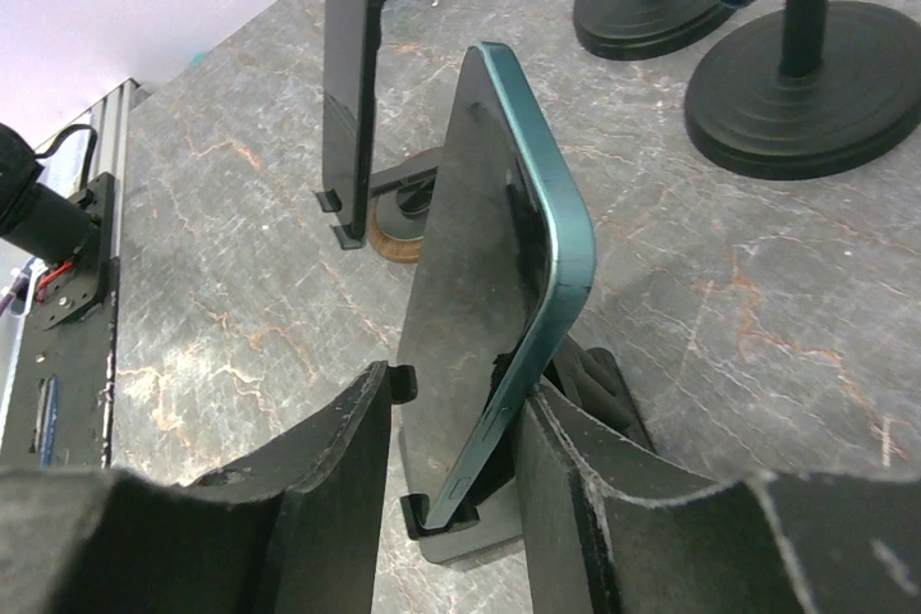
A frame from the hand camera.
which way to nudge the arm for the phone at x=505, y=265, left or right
right
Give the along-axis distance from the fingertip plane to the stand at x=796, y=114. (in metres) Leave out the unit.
0.166
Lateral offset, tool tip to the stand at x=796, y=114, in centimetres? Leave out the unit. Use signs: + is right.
17.0
